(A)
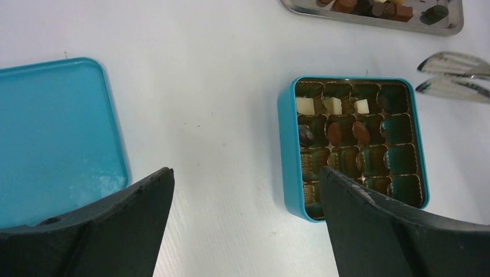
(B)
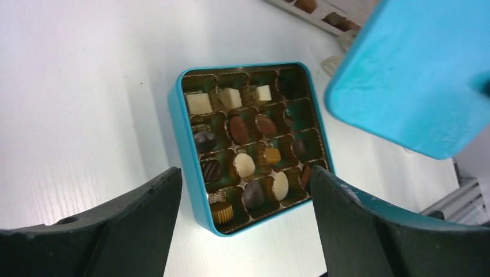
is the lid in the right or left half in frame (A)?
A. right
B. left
B
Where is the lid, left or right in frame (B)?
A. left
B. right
B
